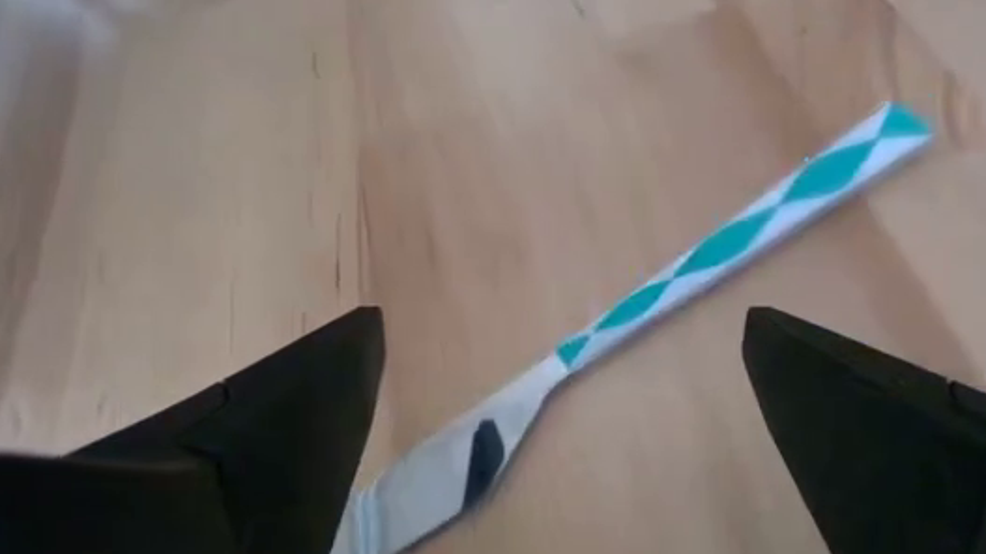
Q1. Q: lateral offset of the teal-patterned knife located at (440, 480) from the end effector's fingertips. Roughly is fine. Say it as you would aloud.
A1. Three centimetres left.

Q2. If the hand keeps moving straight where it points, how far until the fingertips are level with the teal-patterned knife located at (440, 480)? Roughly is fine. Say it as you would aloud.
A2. Two centimetres.

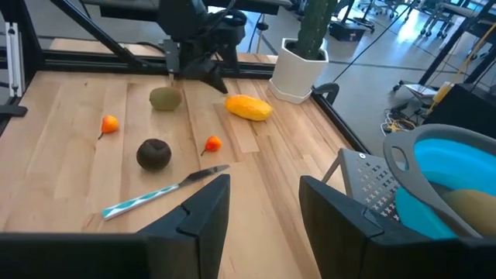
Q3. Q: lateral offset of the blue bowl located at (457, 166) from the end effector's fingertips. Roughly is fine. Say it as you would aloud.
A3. Twenty-six centimetres right.

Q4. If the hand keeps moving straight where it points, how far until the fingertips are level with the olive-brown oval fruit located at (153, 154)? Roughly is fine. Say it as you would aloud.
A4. Twenty-nine centimetres.

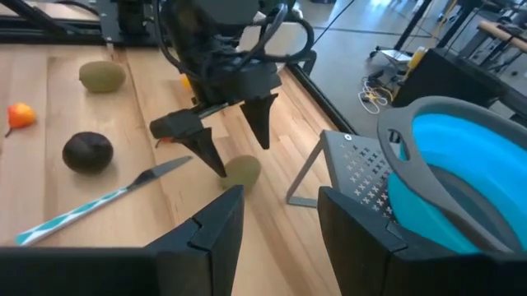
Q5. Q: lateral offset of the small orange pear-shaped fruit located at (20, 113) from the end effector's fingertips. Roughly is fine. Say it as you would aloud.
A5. Thirty-five centimetres left.

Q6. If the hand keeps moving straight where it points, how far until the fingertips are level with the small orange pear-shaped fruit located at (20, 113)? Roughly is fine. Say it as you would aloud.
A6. Twenty-seven centimetres.

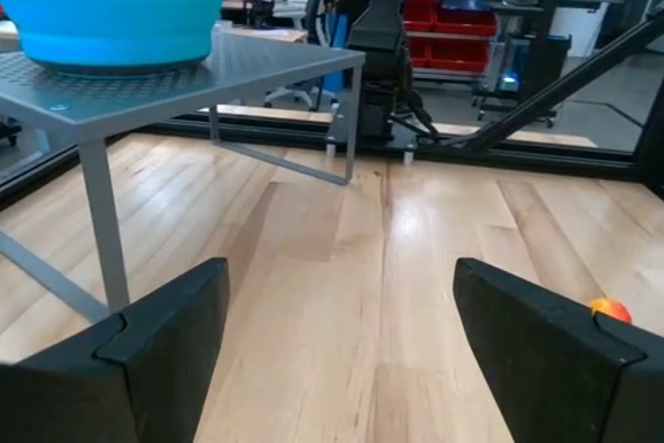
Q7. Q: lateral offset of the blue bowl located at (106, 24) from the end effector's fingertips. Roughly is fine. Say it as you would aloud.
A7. Fourteen centimetres left.

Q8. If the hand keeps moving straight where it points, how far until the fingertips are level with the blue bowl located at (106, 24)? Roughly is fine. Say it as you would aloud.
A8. Twenty centimetres.

